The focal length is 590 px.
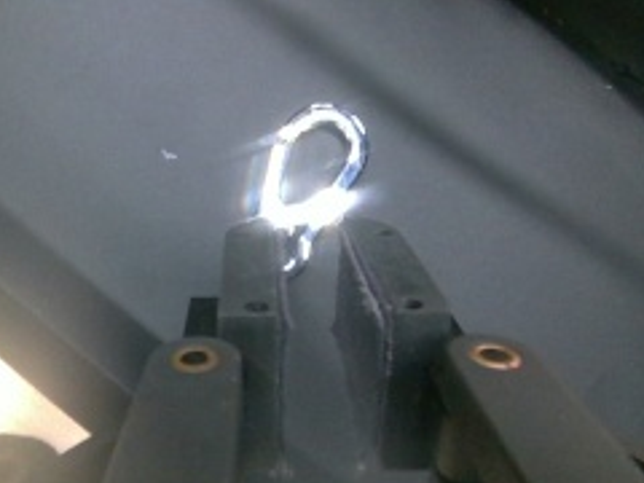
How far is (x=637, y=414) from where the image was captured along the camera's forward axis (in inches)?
6.47

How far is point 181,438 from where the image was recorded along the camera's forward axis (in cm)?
5.9

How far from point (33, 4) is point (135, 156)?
51 millimetres

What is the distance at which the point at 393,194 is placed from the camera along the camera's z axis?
159 mm

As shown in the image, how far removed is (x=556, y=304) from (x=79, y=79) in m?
0.142

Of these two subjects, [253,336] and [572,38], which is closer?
[253,336]

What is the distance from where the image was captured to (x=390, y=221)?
0.159 metres

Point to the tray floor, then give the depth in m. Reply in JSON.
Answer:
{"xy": [25, 73], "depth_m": 0.150}

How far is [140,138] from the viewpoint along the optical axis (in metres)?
0.153

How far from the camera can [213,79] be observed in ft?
0.509

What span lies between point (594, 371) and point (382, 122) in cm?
8.7

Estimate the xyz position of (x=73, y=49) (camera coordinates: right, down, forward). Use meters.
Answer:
(-0.068, -0.052, 0.152)

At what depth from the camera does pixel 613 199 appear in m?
0.164

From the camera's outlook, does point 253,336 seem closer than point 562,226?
Yes

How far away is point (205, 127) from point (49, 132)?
0.140ft

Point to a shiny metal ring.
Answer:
(275, 181)

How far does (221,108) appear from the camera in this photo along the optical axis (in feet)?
0.509

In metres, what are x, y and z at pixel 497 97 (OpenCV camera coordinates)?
(0.047, -0.039, 0.162)
